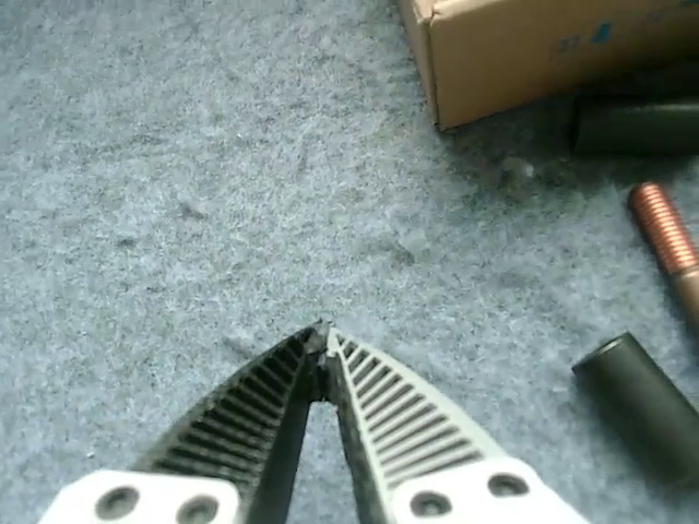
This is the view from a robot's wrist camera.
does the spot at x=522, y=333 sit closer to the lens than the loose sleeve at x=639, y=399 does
Nope
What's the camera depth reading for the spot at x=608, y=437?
About 5.2 inches
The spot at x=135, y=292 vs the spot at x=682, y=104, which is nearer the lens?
The spot at x=682, y=104
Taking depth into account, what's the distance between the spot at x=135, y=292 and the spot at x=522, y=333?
About 5.4 inches
